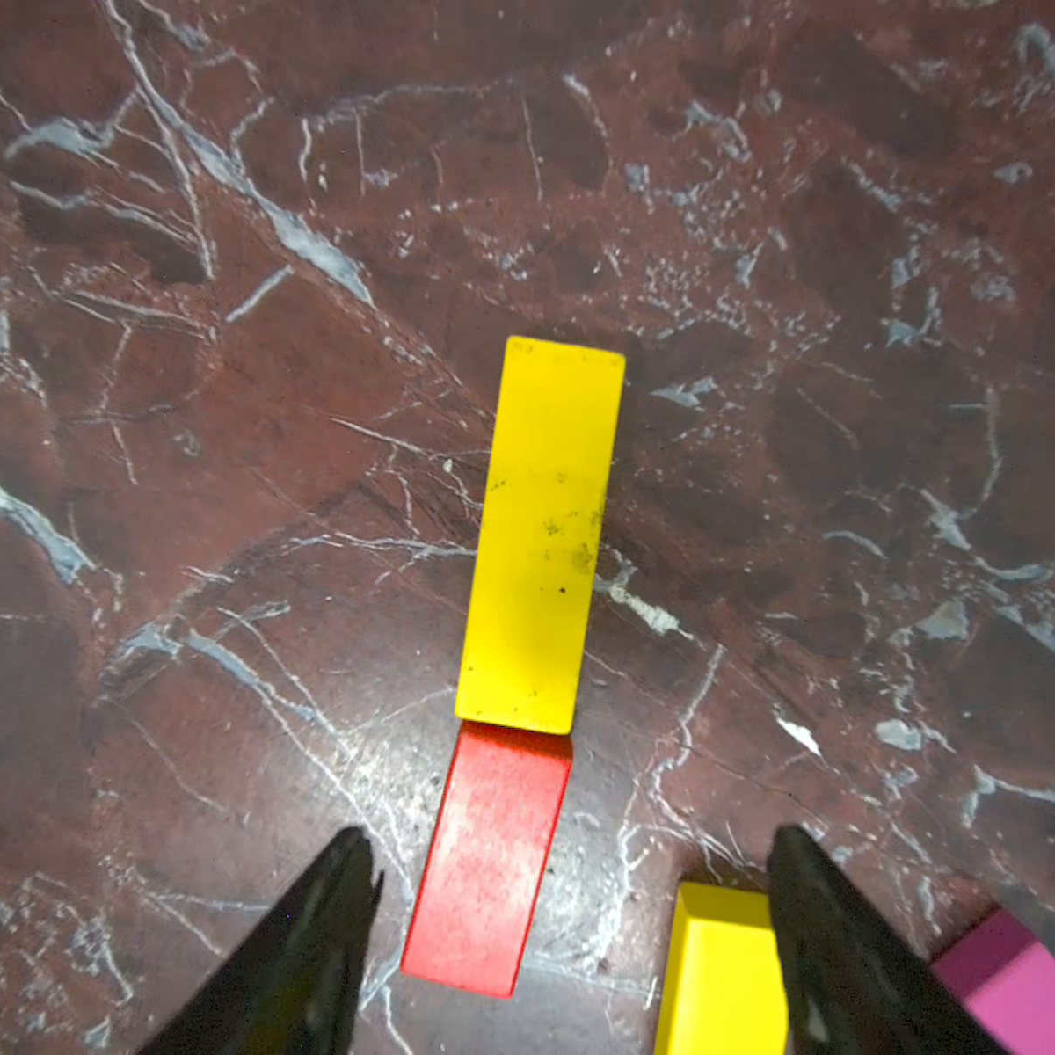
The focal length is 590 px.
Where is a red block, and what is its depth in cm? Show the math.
Pixel: (486, 869)
Endpoints: (431, 842), (544, 871)
Apparent span = √((544 − 431)² + (871 − 842)²) = 117 px
Physical span ≈ 2.9 cm
Depth = focal length × physical span / apparent span = 590 × 2.9 / 117 = 14.6 cm
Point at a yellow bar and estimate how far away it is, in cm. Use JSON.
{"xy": [541, 534], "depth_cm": 14.7}
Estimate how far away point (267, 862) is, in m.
0.16
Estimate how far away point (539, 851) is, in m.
0.15
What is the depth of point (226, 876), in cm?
16.4
